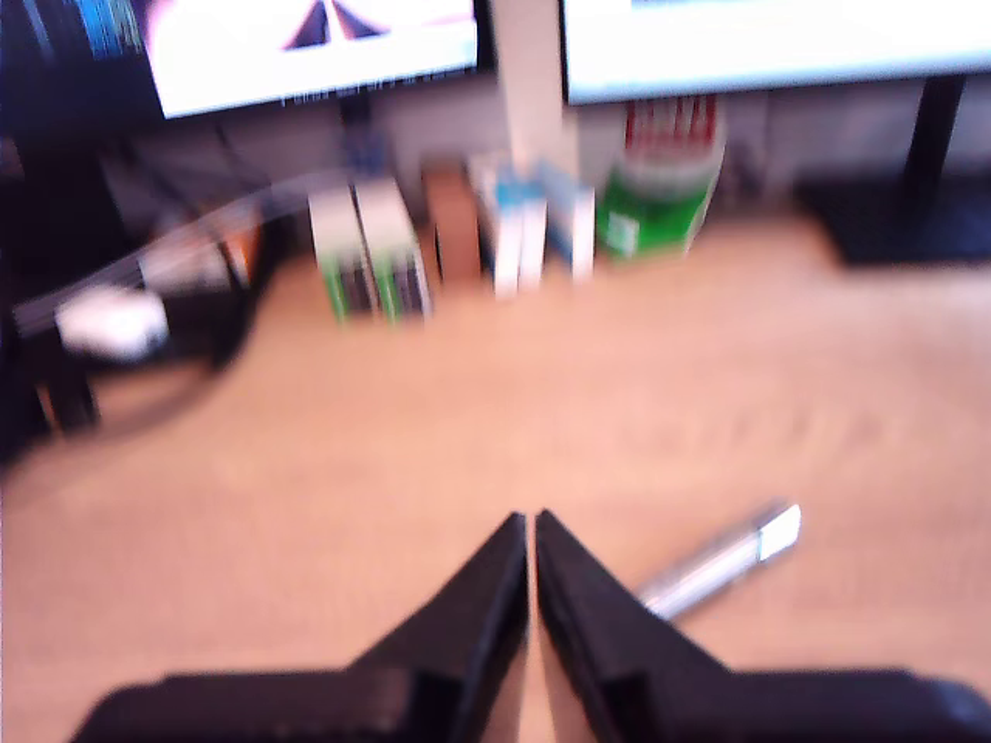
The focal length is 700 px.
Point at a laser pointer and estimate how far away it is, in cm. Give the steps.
Pixel: (722, 561)
Opposite edges: (712, 542), (735, 579)
Size in pixels = √((735 - 712)² + (579 - 542)²) = 44 px
Real size ≈ 1.8 cm
Depth = focal length · real size / size in pixels = 700 · 1.8 / 44 = 28.6 cm
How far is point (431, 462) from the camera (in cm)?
35.1
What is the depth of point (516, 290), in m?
0.50
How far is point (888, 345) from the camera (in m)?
0.40
